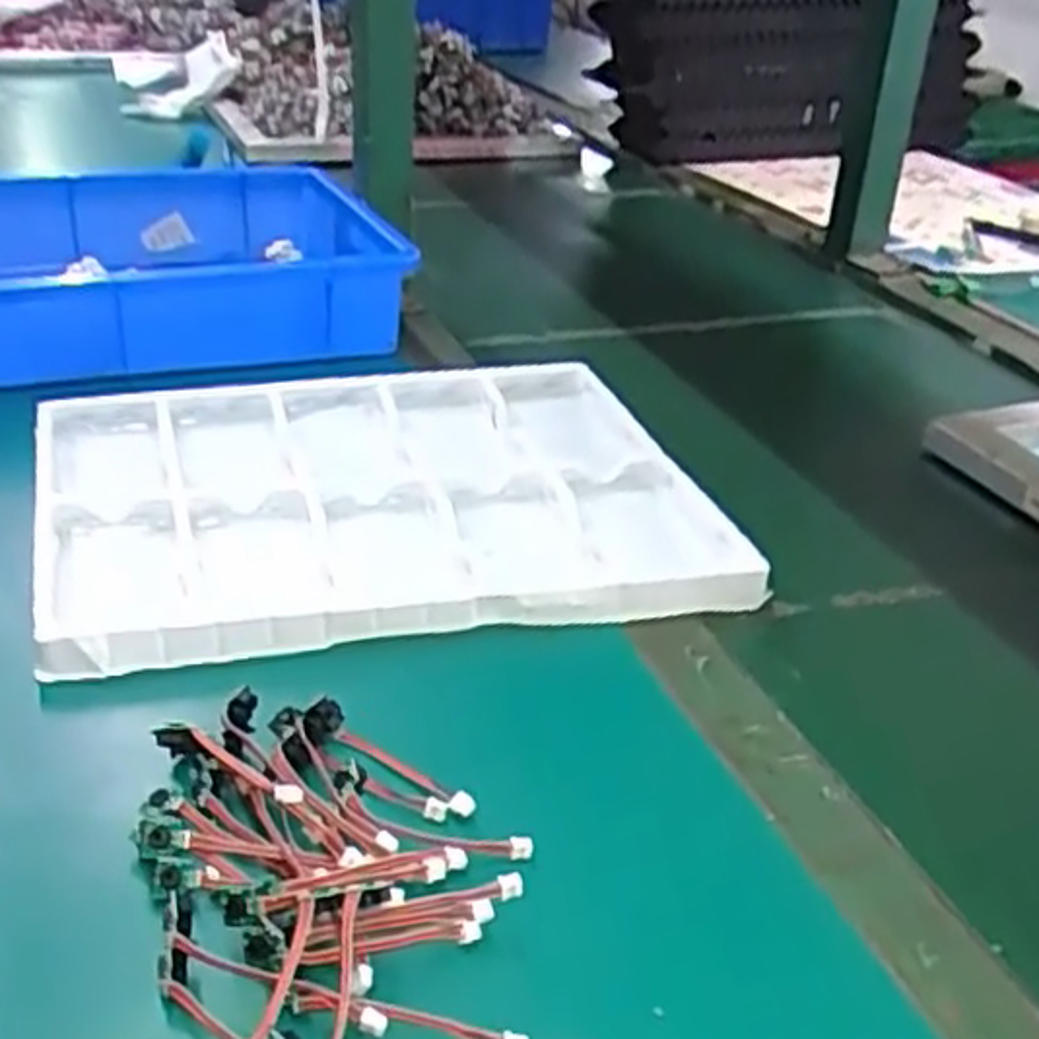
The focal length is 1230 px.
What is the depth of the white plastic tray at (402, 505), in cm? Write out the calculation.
Edges: (32, 625), (767, 560)
Actual size ≈ 42.3 cm
Apparent size = √((767 − 32)² + (625 − 560)²) = 738 px
Distance from the camera = focal length × actual size ÷ apparent size = 1230 × 42.3 ÷ 738 = 70.5 cm
